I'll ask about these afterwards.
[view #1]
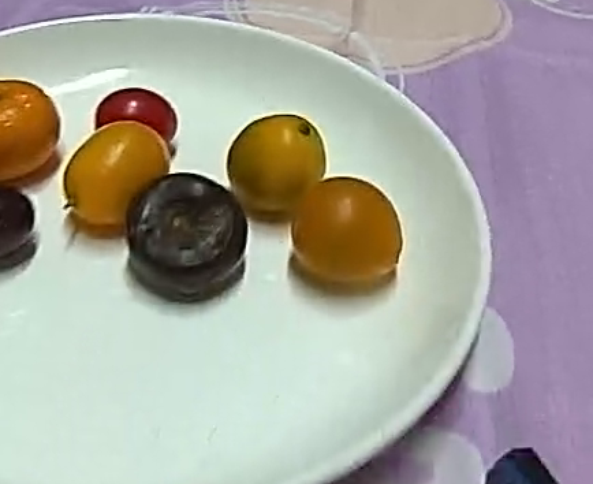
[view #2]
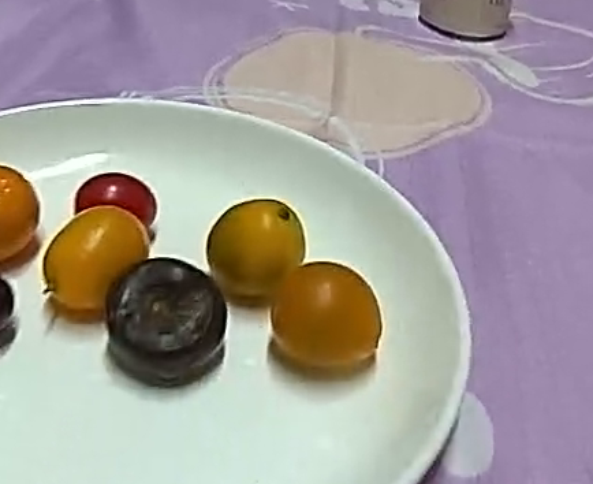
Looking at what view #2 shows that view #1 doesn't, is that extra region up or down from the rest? Up.
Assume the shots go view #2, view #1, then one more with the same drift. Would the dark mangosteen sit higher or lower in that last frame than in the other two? Higher.
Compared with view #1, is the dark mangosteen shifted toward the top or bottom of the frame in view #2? Bottom.
